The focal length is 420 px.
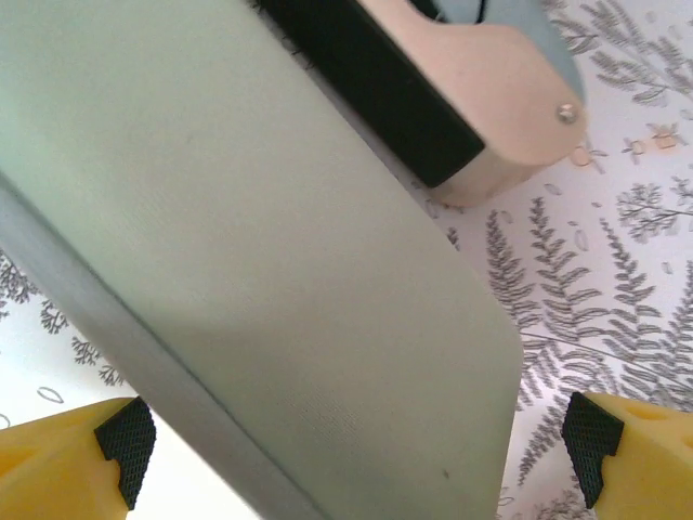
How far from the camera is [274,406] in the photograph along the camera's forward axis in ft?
0.27

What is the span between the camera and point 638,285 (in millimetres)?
163

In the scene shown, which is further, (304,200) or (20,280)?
(20,280)

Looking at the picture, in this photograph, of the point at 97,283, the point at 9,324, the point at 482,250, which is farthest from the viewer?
the point at 482,250

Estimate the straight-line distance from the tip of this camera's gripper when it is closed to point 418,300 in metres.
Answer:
0.03

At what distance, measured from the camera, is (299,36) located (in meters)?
0.14

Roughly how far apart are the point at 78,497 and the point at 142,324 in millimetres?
30

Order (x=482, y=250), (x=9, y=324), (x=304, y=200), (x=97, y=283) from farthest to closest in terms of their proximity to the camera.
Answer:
(x=482, y=250) > (x=9, y=324) > (x=304, y=200) > (x=97, y=283)

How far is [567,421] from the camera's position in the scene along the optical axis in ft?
0.31

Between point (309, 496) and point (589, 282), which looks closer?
point (309, 496)

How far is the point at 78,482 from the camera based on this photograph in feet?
0.23

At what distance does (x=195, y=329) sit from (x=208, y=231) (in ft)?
0.06

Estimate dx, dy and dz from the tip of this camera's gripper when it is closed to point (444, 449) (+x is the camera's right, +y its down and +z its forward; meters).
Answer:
(0.020, 0.009, 0.003)

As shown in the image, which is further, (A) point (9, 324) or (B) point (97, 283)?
(A) point (9, 324)

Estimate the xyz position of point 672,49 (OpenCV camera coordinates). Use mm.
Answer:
(138, -90, 179)

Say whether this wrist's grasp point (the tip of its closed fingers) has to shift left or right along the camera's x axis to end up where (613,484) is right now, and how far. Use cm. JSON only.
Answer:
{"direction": "right", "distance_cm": 4.7}

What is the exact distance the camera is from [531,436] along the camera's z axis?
147mm

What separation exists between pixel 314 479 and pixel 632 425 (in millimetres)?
59

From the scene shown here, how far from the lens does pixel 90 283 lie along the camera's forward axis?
0.08 metres

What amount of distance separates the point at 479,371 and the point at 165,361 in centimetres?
7.6

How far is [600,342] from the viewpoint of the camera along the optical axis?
0.16 metres

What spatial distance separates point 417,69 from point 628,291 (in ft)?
0.40

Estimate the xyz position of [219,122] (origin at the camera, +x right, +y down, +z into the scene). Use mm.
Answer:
(-29, -30, 92)

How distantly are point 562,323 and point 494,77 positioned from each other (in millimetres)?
92

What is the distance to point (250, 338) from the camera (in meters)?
0.08

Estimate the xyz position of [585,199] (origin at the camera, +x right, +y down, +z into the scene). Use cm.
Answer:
(9.1, -2.4, 16.2)

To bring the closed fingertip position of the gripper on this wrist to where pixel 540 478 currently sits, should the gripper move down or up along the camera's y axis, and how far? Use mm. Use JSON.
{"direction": "down", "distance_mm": 42}
